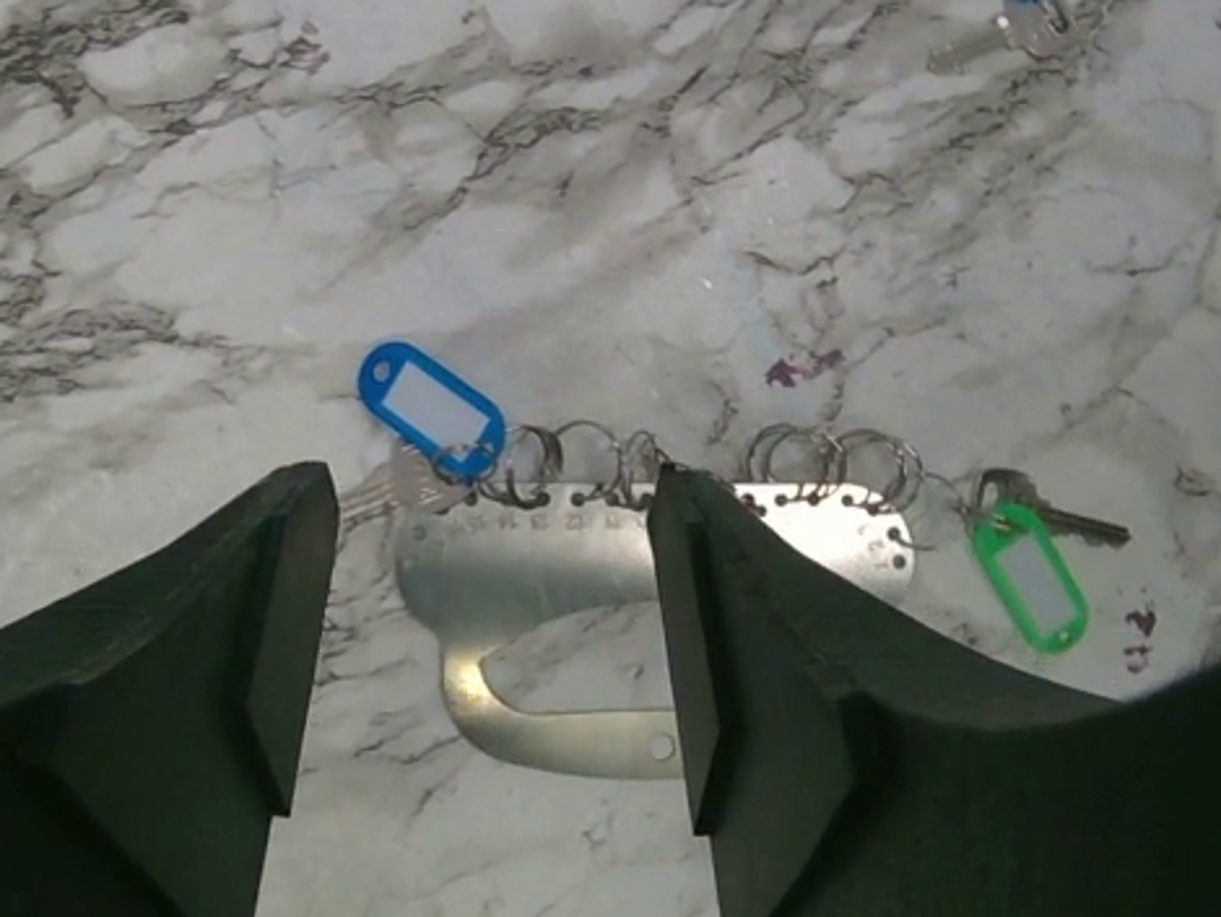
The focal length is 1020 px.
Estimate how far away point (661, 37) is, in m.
0.312
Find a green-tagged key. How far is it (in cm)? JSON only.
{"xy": [1017, 552], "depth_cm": 30.7}
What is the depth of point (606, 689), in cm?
29.0
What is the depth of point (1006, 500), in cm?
30.9
